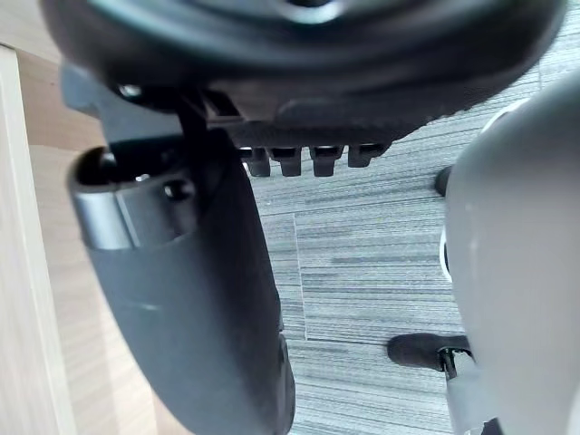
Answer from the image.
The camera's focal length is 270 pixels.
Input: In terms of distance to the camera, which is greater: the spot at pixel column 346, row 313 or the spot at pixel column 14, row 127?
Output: the spot at pixel column 346, row 313
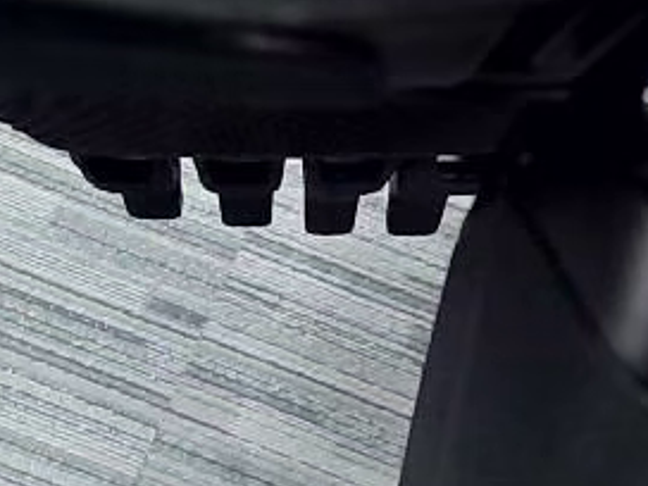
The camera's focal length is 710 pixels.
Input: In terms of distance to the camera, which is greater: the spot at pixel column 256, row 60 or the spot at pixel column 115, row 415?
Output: the spot at pixel column 115, row 415
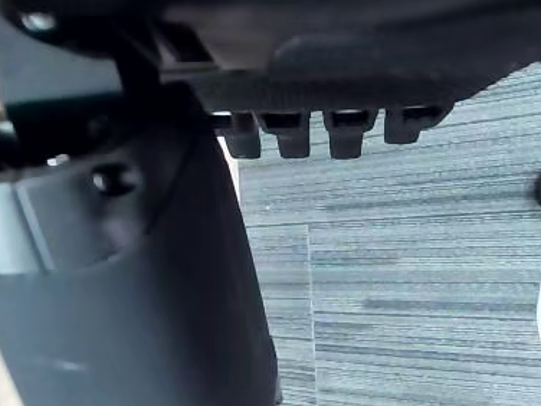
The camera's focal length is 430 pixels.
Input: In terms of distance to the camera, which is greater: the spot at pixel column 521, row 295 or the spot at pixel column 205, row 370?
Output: the spot at pixel column 521, row 295
